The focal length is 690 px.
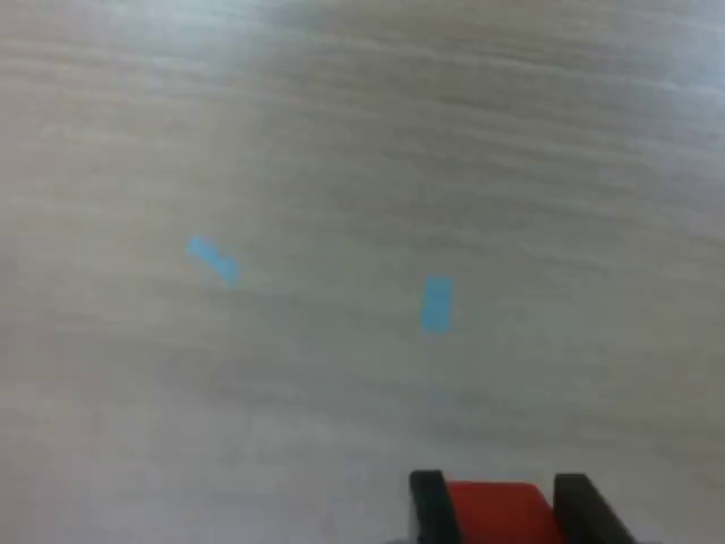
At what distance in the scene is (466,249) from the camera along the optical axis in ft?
0.908

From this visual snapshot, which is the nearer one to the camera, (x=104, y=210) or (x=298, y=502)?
(x=104, y=210)

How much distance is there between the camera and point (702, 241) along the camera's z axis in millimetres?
274

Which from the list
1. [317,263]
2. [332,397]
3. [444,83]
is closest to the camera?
[444,83]

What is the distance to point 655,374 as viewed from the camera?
0.293 metres

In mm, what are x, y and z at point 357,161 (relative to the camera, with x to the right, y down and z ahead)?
(-2, -43, 266)

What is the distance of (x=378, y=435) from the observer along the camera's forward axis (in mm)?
306

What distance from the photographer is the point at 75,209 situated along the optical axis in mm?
276

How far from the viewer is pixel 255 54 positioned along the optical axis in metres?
0.254

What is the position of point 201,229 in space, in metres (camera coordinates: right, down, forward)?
(-0.064, -0.018, 0.277)

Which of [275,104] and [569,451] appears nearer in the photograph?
[275,104]

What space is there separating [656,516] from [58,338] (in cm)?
27.4

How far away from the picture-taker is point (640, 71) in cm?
25.3

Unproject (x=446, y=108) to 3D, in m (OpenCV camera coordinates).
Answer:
(0.032, -0.062, 0.259)

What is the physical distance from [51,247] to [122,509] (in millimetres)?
126

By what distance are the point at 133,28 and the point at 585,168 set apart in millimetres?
175

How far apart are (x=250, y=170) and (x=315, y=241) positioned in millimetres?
38

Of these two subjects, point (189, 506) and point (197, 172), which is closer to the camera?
point (197, 172)

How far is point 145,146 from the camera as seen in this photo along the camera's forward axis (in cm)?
26.7

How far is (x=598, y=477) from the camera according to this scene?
1.016 feet

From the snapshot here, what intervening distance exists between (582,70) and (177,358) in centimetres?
19.8

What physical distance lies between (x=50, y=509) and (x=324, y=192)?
198mm

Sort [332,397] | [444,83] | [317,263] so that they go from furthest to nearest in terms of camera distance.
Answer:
1. [332,397]
2. [317,263]
3. [444,83]
